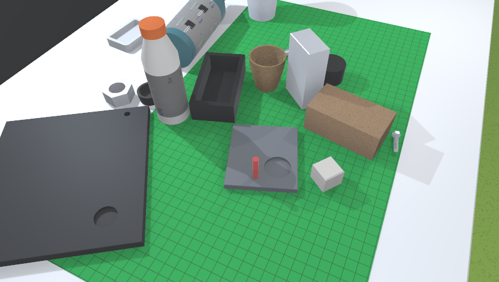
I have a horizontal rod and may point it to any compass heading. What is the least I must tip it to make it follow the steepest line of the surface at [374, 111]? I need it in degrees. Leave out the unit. 0
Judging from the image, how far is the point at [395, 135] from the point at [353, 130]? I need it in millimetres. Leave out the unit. 75
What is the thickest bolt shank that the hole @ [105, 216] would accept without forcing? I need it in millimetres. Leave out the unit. 27
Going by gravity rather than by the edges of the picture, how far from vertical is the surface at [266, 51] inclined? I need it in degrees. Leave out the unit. 6
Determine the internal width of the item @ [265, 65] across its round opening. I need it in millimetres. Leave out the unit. 49
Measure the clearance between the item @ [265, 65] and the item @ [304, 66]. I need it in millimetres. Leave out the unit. 3
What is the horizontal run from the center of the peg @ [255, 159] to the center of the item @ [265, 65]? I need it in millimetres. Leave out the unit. 181
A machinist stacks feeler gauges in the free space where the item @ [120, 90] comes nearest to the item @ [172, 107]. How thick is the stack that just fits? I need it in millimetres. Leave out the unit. 49
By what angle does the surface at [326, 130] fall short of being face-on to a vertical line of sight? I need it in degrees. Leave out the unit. 90
